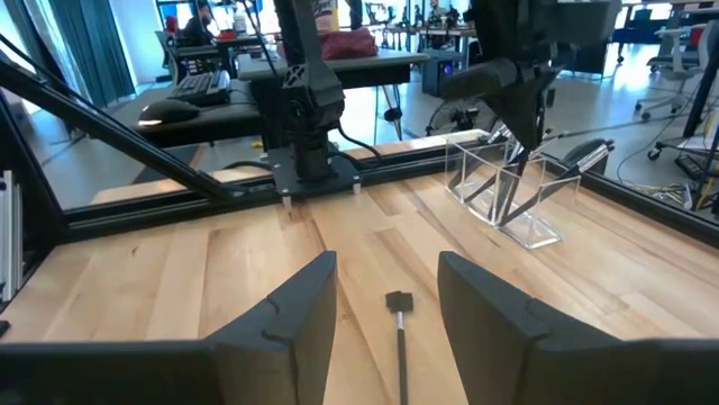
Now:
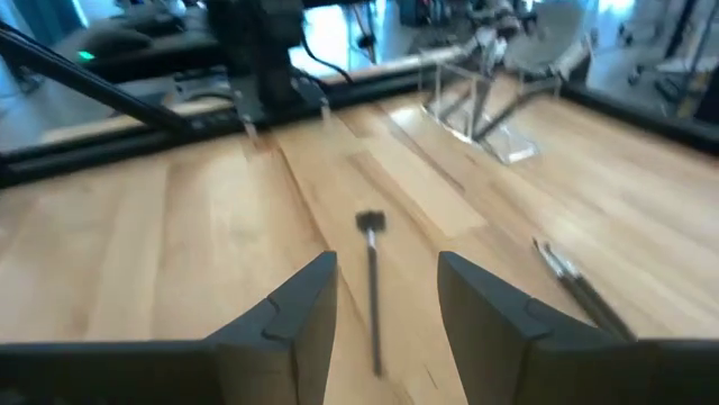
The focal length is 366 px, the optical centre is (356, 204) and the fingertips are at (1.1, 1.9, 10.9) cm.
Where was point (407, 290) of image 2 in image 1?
[435, 374]
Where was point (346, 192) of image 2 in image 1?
[375, 269]
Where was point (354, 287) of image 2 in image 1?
[383, 369]
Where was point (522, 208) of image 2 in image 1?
[543, 295]
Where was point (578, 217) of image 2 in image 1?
[595, 306]
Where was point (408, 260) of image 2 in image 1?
[435, 345]
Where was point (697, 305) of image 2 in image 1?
out of view
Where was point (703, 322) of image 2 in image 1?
out of view
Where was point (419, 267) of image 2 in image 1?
[446, 352]
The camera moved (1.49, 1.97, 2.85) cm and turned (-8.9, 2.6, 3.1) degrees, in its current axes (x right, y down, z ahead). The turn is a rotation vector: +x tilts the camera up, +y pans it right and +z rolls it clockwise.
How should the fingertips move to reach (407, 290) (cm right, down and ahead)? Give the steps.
Match in image 1: (435, 374)
Lens distortion: small
With the camera's turn undone = (435, 374) rotated by (8.9, -2.6, -3.1) degrees = (421, 304)
Disparity in x = 421 - 407 = 14 px
Pixels from centre = 421 - 356 = 65 px
Depth = (focal length * move right - pixels from centre * move ahead) / disparity = (366 * 1.49 - 65 * 2.85) / 14 = (545.34 - 185.25) / 14 = 360.09 / 14 = 25.7 cm
Right of the camera = (x - centre x) * depth / focal length = (407 - 356) * 25.7 / 366 = 3.6 cm
Down from the camera = (y - centre y) * depth / focal length = (290 - 204) * 25.7 / 366 = 6.0 cm
From the fingertips = (right, down, depth) - fingertips = (3.6, 6.0, 25.7) - (1.1, 1.9, 10.9) = (2.5, 4.1, 14.8) cm
Between the fingers? no
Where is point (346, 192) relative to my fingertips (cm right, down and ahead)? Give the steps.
Match in image 1: (375, 269)
Lens distortion: small
With the camera's turn undone = (375, 269) rotated by (8.9, -2.6, -3.1) degrees = (360, 211)
Disparity in y = 211 - 192 = 19 px
Pixels from centre = 211 - 204 = 7 px
Depth = (focal length * move down - pixels from centre * move ahead) / disparity = (366 * 1.97 - 7 * 2.85) / 19 = (721.02 - 19.95) / 19 = 701.07 / 19 = 36.9 cm
Right of the camera = (x - centre x) * depth / focal length = (346 - 356) * 36.9 / 366 = -1.0 cm
Down from the camera = (y - centre y) * depth / focal length = (192 - 204) * 36.9 / 366 = -1.2 cm
From the fingertips = (right, down, depth) - fingertips = (-1.0, -1.2, 36.9) - (1.1, 1.9, 10.9) = (-2.1, -3.1, 26.0) cm
Between the fingers? no
